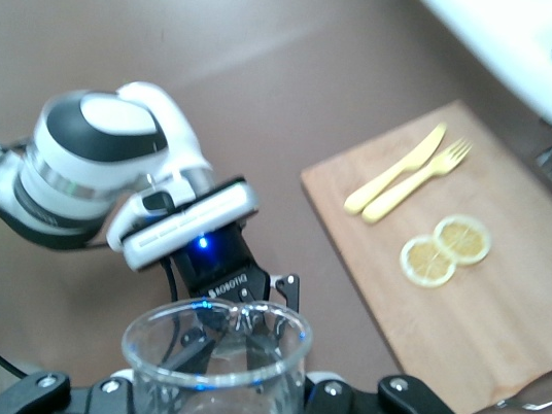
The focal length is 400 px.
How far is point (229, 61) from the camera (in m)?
0.726
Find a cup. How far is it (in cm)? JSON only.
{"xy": [215, 363], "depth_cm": 15.6}
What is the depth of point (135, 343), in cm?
14.1
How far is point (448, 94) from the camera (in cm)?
57.2
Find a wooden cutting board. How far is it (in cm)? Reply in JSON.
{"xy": [507, 323], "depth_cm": 40.0}
